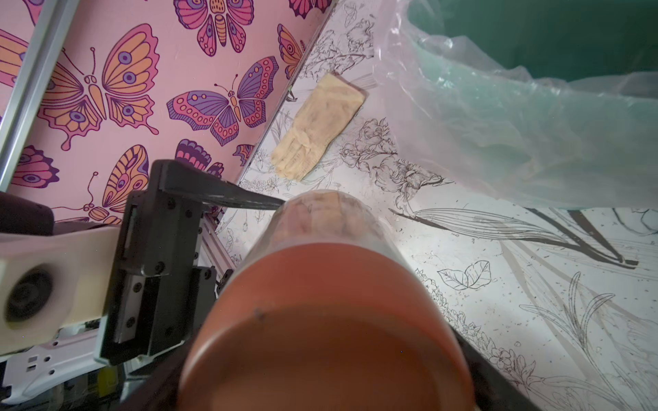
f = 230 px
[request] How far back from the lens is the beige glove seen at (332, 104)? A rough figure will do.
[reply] 51 cm.
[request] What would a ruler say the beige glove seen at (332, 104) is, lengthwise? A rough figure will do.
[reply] 24 cm.
